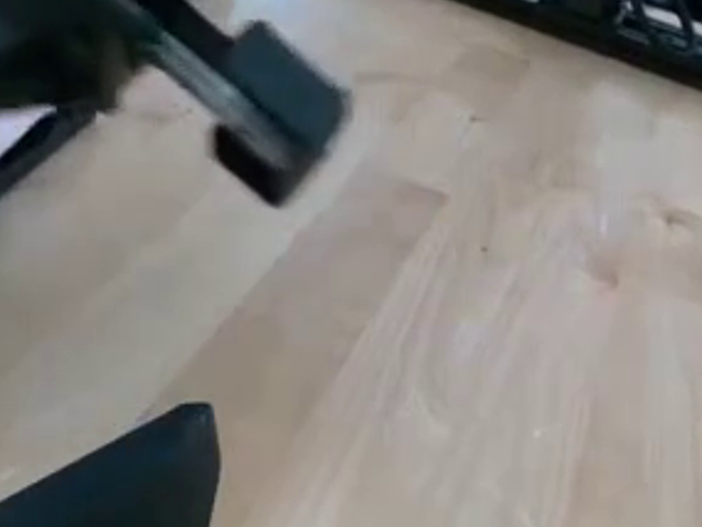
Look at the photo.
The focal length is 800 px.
Which sits further from the lens, point <626, 126> or point <272, 348>?
point <626, 126>

Which is closer: point <267, 3>, point <575, 205>?
point <575, 205>

Find the depth of point <272, 18>. Report lengths in cm. Number only.
53.7

Work out how far point <609, 136> is from the camera's viewpoint. Report lengths in cm. Number only.
49.4

distance from camera to point <252, 296>? Report lengths in cm. Number only.
31.7

